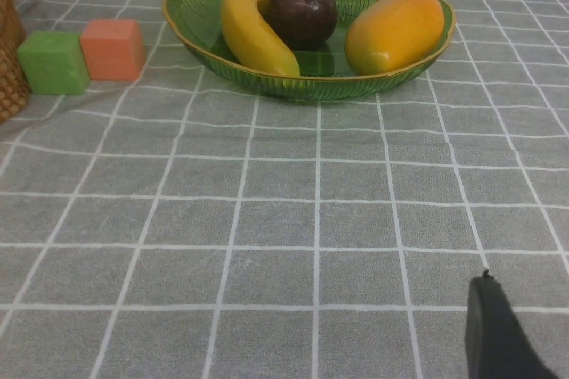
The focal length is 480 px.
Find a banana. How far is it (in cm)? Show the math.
Position in the image: (263, 55)
Edges: (230, 49), (273, 30)
Apparent span = sqrt((273 - 230)**2 + (49 - 30)**2) = 47 px
Real span ~ 3.9 cm
Depth = focal length * real span / apparent span = 480 * 3.9 / 47 = 39.8 cm
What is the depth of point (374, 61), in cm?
38.2
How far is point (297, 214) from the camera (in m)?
0.295
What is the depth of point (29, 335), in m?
0.227
